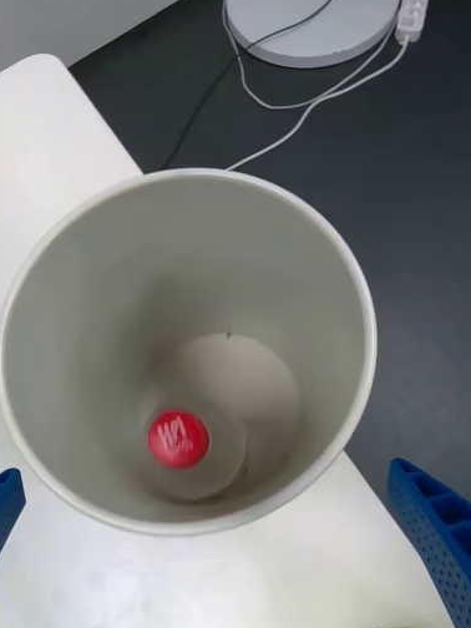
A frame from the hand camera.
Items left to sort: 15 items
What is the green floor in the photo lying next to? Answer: The floor is dark gray, not green.
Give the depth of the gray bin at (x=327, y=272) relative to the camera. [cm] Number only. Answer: 30
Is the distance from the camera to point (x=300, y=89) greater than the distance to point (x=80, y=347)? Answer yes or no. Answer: yes
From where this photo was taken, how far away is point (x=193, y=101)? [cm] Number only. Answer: 165
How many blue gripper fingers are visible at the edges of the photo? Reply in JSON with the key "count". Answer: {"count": 2}
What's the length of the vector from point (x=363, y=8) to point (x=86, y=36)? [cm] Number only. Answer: 95
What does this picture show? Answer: A view down into a round, light gray container holding an object with a round red top, with a white surface and dark floor around it and blue gripper fingers at the edges.
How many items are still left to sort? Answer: There are 15 items left to sort.
